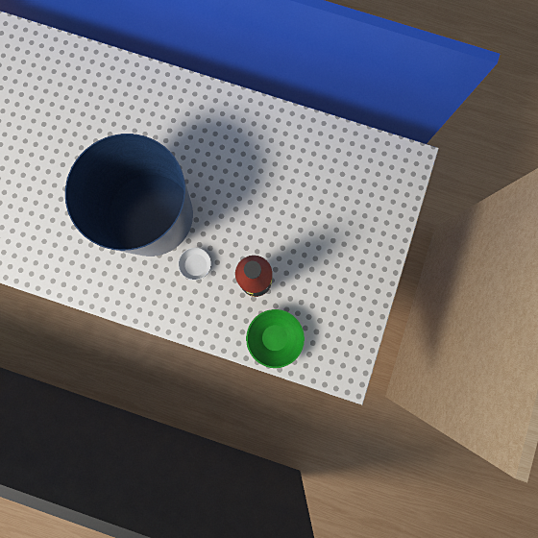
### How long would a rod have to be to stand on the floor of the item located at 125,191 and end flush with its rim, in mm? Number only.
180

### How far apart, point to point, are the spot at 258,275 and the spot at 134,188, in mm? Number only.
412

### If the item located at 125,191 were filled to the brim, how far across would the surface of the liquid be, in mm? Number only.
215

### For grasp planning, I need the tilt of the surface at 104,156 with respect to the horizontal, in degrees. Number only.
85

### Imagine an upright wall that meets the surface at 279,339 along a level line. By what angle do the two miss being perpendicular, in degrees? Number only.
0

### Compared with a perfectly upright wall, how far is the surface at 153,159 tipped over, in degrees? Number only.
5

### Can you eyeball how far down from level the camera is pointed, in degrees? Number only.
83

